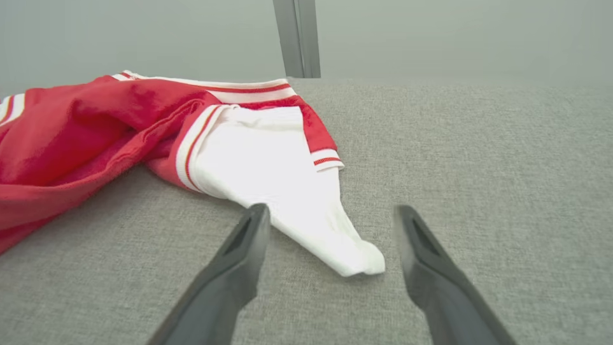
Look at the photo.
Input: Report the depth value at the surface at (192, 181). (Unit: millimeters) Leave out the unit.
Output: 194
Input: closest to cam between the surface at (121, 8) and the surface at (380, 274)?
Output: surface at (380, 274)
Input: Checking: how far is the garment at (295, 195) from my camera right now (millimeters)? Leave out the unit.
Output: 177
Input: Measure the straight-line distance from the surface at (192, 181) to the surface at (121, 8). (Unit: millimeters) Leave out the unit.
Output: 634
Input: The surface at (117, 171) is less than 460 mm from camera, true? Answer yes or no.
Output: yes
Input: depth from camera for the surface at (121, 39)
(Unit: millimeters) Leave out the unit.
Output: 687
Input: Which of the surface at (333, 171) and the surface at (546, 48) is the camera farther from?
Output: surface at (546, 48)
